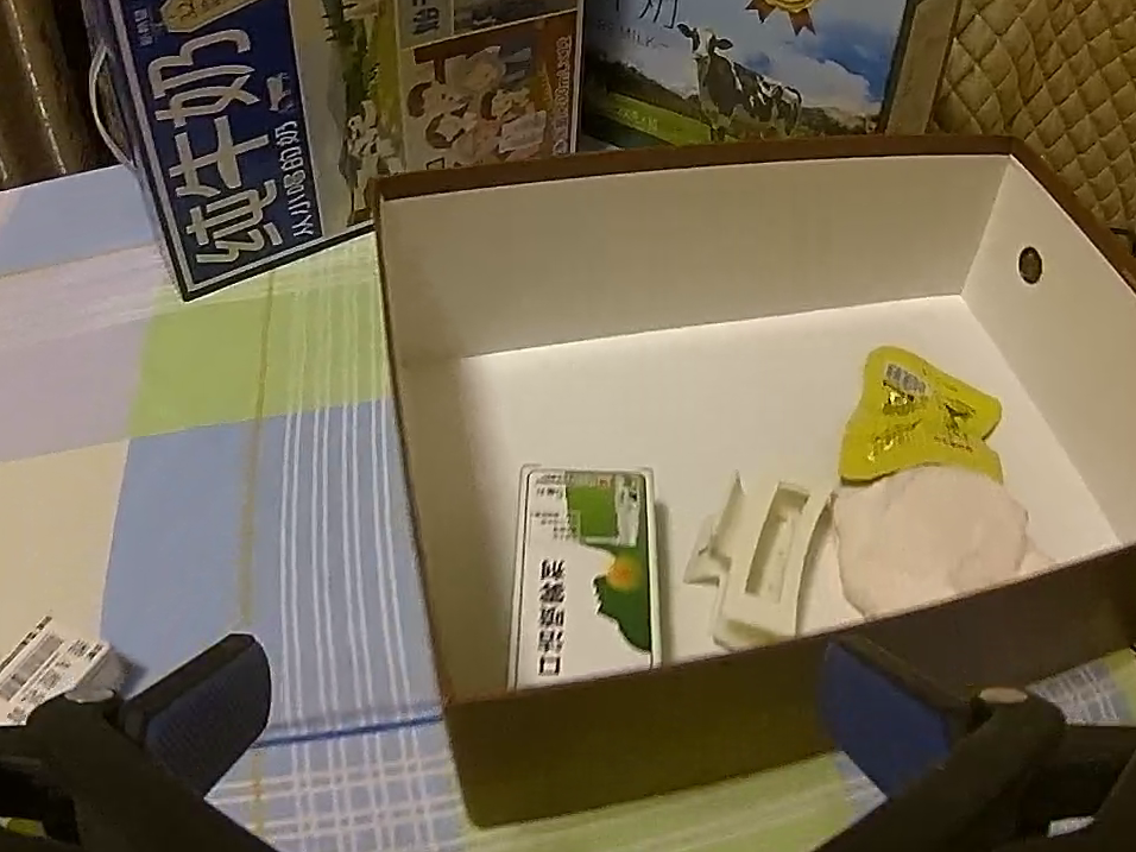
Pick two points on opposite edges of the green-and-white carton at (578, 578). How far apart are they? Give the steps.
Physical size ≈ 5.2 cm
Edge pixels: (517, 578), (651, 578)
Size in pixels = 651 - 517 = 134 px
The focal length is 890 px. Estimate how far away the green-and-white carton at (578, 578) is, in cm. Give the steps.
Distance from the camera = focal length * physical size / size in pixels = 890 * 5.2 / 134 = 34.5 cm
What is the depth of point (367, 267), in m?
0.508
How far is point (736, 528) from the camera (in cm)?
36.4
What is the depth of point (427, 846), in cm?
29.7
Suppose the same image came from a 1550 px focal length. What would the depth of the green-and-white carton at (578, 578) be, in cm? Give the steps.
Distance from the camera = focal length * physical size / size in pixels = 1550 * 5.2 / 134 = 60.1 cm
